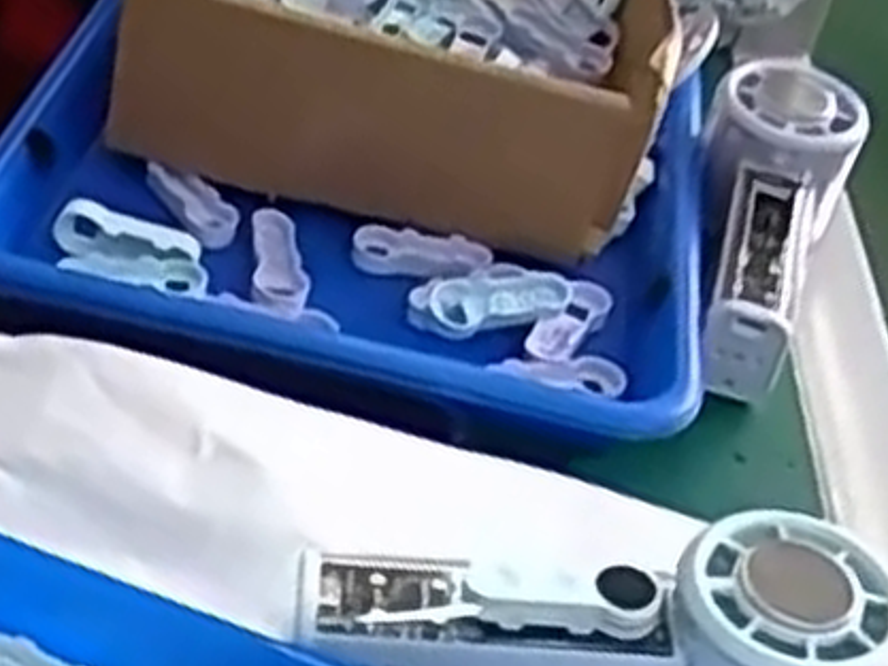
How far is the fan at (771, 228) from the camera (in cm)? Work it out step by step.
Edges: (826, 71), (706, 391)
Actual span ≈ 12.8 cm
Span in pixels = √((826 − 706)² + (391 − 71)²) = 342 px
Focal length ≈ 1600 px
Depth = focal length × actual span / span in pixels = 1600 × 12.8 / 342 = 59.9 cm
